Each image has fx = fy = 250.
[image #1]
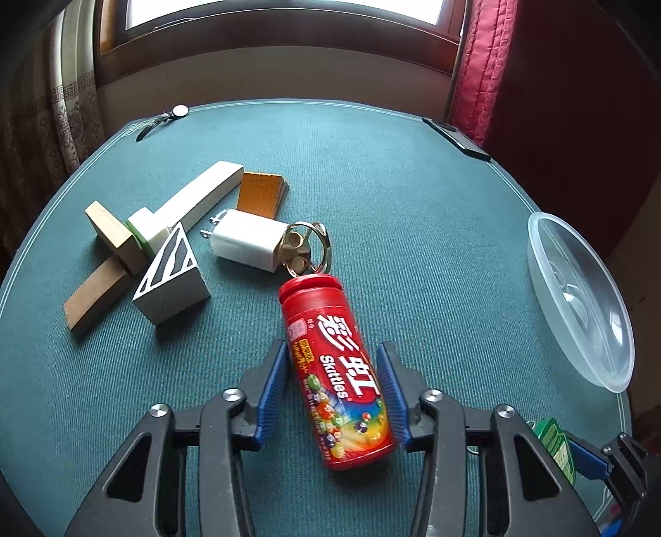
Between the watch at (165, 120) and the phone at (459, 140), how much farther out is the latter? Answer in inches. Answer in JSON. {"value_in": 2.6}
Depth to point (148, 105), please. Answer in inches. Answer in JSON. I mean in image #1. {"value_in": 17.5}
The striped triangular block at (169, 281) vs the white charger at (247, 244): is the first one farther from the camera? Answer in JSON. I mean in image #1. {"value": false}
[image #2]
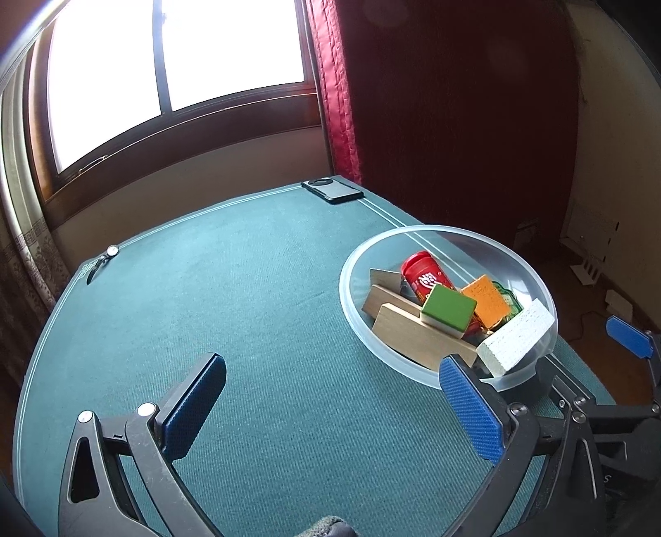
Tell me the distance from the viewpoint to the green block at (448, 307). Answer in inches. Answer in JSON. {"value_in": 6.9}
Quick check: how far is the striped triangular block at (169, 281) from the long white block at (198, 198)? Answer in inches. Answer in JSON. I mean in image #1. {"value_in": 3.4}
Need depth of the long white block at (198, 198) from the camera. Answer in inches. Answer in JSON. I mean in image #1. {"value_in": 6.6}
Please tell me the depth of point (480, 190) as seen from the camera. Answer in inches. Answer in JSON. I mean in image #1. {"value_in": 11.0}
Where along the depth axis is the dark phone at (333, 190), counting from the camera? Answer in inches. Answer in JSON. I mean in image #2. {"value_in": 19.9}
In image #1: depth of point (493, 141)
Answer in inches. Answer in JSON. {"value_in": 16.0}
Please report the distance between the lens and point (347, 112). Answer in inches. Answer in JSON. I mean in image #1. {"value_in": 14.9}
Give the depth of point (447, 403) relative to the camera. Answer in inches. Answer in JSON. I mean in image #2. {"value_in": 6.4}
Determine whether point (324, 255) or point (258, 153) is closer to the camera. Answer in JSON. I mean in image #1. {"value": "point (324, 255)"}
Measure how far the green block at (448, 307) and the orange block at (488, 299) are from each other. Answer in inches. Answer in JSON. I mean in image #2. {"value_in": 1.8}
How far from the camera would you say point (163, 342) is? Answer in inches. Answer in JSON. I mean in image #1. {"value_in": 4.7}
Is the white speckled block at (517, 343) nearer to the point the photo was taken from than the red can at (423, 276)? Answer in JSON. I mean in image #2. {"value": true}
